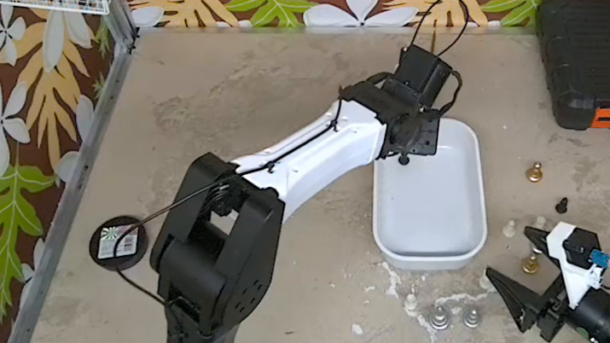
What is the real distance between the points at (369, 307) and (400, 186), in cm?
19.7
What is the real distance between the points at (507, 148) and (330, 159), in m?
0.537
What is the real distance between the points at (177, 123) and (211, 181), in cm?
60.7
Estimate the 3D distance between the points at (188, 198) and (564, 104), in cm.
69.2
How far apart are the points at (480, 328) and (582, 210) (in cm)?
25.5
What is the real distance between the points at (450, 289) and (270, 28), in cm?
65.6
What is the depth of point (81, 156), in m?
1.110
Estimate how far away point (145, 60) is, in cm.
120.5
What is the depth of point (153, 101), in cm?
112.9
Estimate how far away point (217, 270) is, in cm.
52.0
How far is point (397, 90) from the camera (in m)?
0.753
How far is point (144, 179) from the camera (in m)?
1.033
